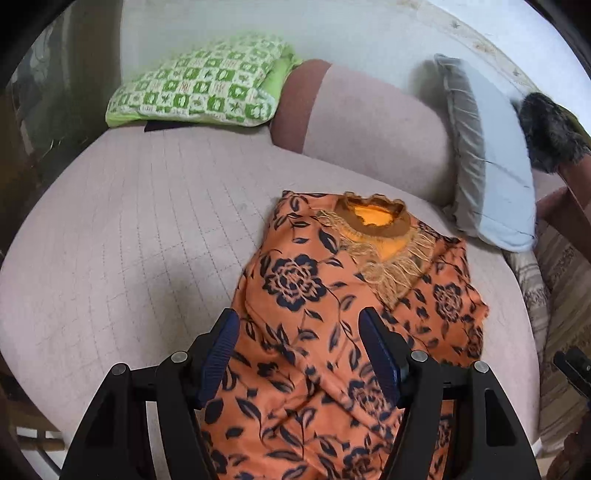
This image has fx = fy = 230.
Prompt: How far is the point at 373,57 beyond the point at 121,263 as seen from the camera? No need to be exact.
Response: ~21 centimetres

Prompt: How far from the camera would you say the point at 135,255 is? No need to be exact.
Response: ~30 centimetres

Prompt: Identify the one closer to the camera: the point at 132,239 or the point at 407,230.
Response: The point at 132,239

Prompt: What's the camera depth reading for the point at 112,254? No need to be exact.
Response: ~29 centimetres

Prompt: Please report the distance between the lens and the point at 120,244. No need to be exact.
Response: ~30 centimetres

